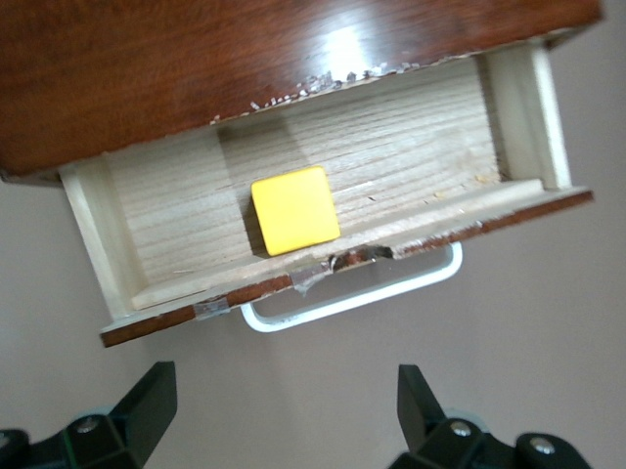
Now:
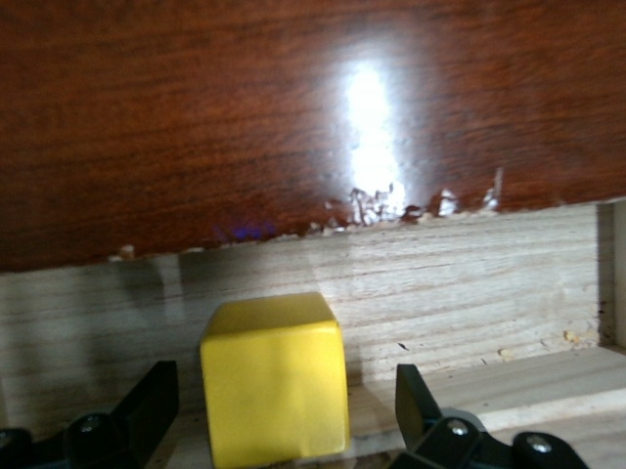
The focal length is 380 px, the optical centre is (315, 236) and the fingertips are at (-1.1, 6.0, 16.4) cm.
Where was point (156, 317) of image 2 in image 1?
[218, 200]
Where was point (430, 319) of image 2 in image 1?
[386, 179]
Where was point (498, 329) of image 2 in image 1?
[431, 180]
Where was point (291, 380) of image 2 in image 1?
[302, 199]
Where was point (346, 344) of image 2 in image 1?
[335, 200]
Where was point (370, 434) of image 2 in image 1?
[353, 235]
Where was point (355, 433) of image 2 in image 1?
[344, 235]
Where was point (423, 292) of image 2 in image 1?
[378, 162]
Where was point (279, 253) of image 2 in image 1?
[285, 151]
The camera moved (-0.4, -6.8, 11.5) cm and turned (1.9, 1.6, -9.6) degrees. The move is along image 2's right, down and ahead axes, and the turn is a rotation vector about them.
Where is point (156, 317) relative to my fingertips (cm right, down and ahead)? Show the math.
Same point in image 1: (218, 200)
Lens distortion: small
Without the rotation = (218, 200) rotated by (-1.9, -1.6, 9.6) degrees = (213, 196)
Parallax in y = 196 - 317 = -121 px
Pixels from centre = 196 - 236 = -40 px
Depth = (focal length × move down - pixels from centre × move ahead) / parallax = (380 × (-6.8) - (-40) × 11.5) / (-121) = (-2584 - (-460)) / (-121) = -2124 / (-121) = 17.6 cm
Right of the camera = (x - centre x) × depth / focal length = (156 - 315) × 17.6 / 380 = -7.4 cm
Down from the camera = (y - centre y) × depth / focal length = (317 - 236) × 17.6 / 380 = 3.8 cm
Offset = (right, down, depth) - fingertips = (-7.4, 3.8, 17.6) - (-1.1, 6.0, 16.4) = (-6.3, -2.2, 1.2) cm
Would closing now pinch that exact spot? no
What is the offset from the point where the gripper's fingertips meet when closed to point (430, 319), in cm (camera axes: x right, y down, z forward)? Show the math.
Same point in image 1: (386, 179)
Lens distortion: small
Without the rotation = (386, 179) rotated by (-1.9, -1.6, 9.6) degrees = (382, 204)
Parallax in y = 204 - 319 = -115 px
Pixels from centre = 204 - 236 = -32 px
Depth = (focal length × move down - pixels from centre × move ahead) / parallax = (380 × (-6.8) - (-32) × 11.5) / (-115) = (-2584 - (-368)) / (-115) = -2216 / (-115) = 19.3 cm
Right of the camera = (x - centre x) × depth / focal length = (430 - 315) × 19.3 / 380 = 5.8 cm
Down from the camera = (y - centre y) × depth / focal length = (319 - 236) × 19.3 / 380 = 4.2 cm
Offset = (right, down, depth) - fingertips = (5.8, 4.2, 19.3) - (-1.1, 6.0, 16.4) = (6.9, -1.8, 2.9) cm
Would closing now pinch that exact spot? no
